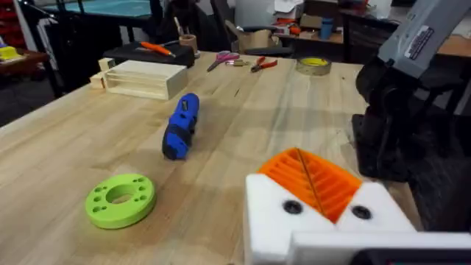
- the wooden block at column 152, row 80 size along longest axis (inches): 8
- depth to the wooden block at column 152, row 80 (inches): 26
